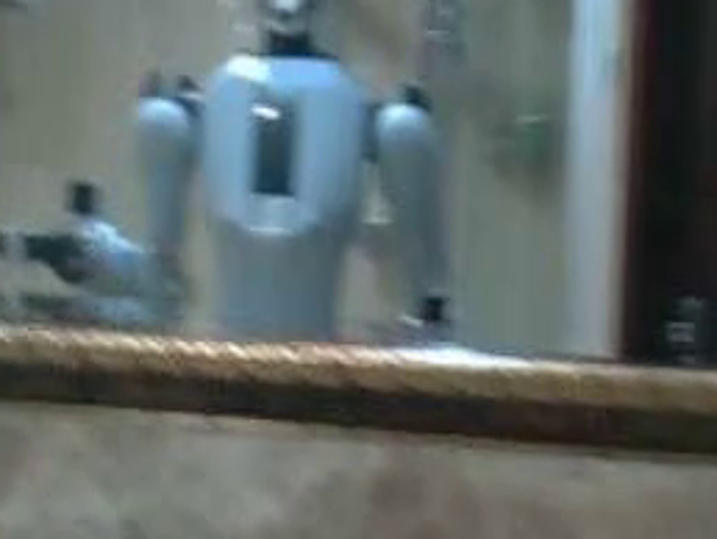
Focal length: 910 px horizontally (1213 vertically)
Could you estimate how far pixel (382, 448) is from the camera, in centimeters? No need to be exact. 68 cm
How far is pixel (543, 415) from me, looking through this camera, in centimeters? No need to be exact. 67 cm
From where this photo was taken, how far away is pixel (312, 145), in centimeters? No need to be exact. 125 cm
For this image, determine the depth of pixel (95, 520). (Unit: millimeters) 695 mm
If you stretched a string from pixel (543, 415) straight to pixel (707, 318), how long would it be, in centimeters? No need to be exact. 73 cm
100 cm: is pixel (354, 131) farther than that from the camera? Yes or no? yes
